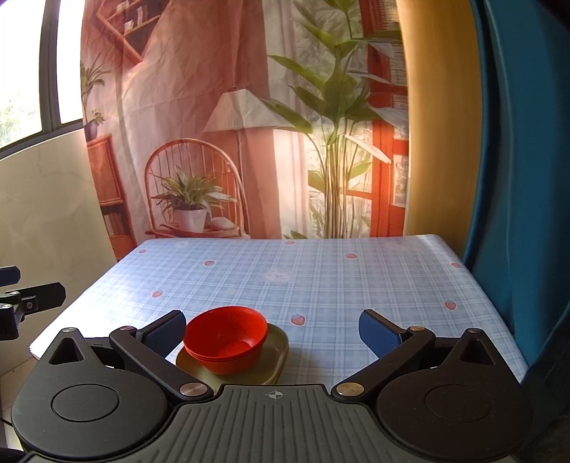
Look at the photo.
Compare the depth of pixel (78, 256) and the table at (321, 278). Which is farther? Pixel (78, 256)
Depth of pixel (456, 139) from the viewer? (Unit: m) About 0.632 m
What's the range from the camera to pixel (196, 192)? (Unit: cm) About 88.9 cm
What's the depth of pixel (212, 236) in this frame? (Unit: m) About 0.953 m
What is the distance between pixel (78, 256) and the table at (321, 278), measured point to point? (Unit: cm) About 121.7 cm
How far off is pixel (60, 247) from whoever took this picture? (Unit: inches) About 39.2 in
